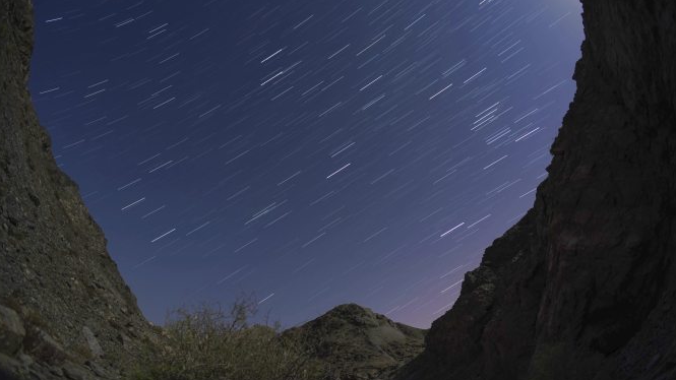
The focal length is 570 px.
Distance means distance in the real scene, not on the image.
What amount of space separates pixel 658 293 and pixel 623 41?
5.31 m

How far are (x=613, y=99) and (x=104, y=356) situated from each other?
63.2 feet

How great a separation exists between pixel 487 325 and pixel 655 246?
655 centimetres

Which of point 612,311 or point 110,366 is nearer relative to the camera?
point 612,311

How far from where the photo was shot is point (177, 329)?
19.7m

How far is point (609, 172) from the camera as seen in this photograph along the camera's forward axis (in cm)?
1329

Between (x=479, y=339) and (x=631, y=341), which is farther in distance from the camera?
(x=479, y=339)

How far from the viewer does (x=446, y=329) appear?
2090 centimetres

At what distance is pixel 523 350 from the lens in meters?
15.3

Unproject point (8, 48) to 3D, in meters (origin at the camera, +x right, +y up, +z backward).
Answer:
(-14.66, 6.31, -25.45)

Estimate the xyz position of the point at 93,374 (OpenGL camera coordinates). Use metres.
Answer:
(-7.77, -5.85, -18.12)

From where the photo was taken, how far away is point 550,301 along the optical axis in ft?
45.8

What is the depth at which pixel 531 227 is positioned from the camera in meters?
21.6

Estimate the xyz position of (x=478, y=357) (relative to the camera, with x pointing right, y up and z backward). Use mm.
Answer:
(4586, -5466, -18653)

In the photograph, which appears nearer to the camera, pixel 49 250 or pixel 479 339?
pixel 479 339

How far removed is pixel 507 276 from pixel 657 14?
34.4 ft

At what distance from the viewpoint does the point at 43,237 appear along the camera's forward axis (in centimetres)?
2255

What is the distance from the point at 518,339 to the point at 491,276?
6.02 metres

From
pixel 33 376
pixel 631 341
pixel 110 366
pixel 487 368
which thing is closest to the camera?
pixel 631 341

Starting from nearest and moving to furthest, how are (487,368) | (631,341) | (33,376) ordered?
(631,341) → (33,376) → (487,368)

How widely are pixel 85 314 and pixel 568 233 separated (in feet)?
60.3

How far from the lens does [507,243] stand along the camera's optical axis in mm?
22941

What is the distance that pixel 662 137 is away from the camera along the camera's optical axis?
39.3 feet
